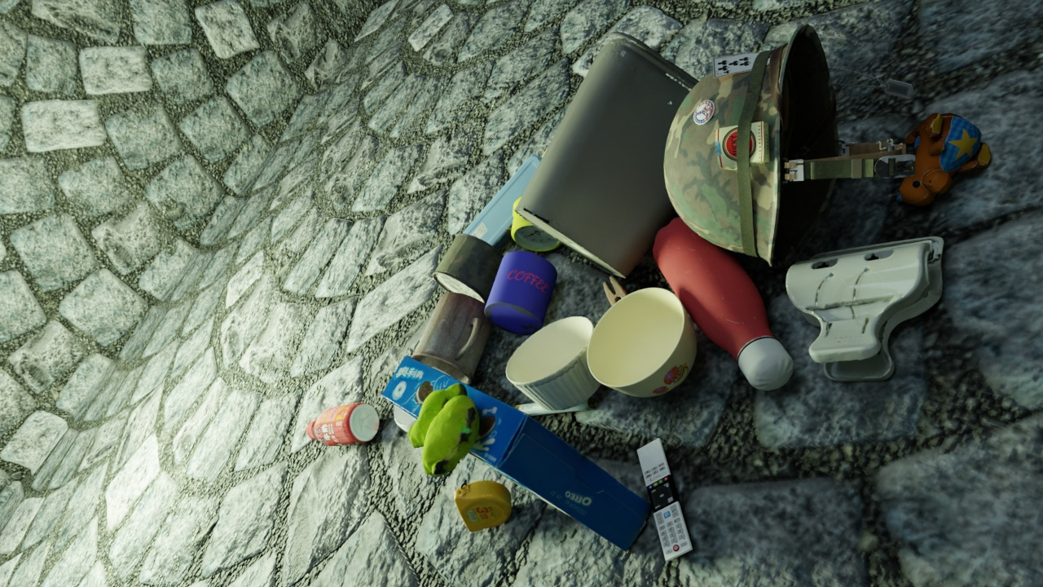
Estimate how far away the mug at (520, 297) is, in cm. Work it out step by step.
Edge pixels: (535, 253), (509, 331)
True size across the line of sight ≈ 11.3 cm
Size in the image = √((535 − 509)² + (331 − 253)²) = 82 px
Focal length ≈ 750 px
Depth = focal length × true size ÷ size in the image = 750 × 11.3 ÷ 82 = 103.4 cm
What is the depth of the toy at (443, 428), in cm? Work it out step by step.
Edge pixels: (430, 393), (462, 459)
True size across the line of sight ≈ 6.4 cm
Size in the image = √((462 − 430)² + (459 − 393)²) = 73 px
Depth = focal length × true size ÷ size in the image = 750 × 6.4 ÷ 73 = 65.8 cm
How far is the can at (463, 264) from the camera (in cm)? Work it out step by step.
Edge pixels: (477, 237), (456, 293)
True size across the line of sight ≈ 8.9 cm
Size in the image = √((477 − 456)² + (293 − 237)²) = 60 px
Depth = focal length × true size ÷ size in the image = 750 × 8.9 ÷ 60 = 111.2 cm
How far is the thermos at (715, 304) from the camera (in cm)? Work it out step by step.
Edge pixels: (669, 223), (782, 385)
True size across the line of sight ≈ 20.2 cm
Size in the image = √((782 − 669)² + (385 − 223)²) = 198 px
Depth = focal length × true size ÷ size in the image = 750 × 20.2 ÷ 198 = 76.5 cm
